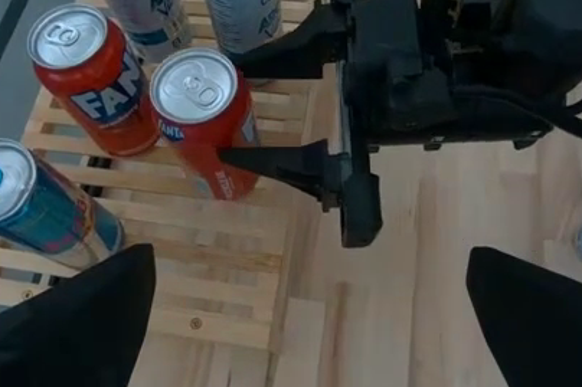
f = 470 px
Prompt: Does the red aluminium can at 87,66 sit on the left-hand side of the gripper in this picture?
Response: yep

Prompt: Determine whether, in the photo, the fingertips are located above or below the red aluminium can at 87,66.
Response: below

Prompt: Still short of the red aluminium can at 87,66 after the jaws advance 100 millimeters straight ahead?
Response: yep

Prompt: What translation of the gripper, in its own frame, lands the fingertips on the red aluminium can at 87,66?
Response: left: 136 millimeters; up: 29 millimeters; forward: 212 millimeters

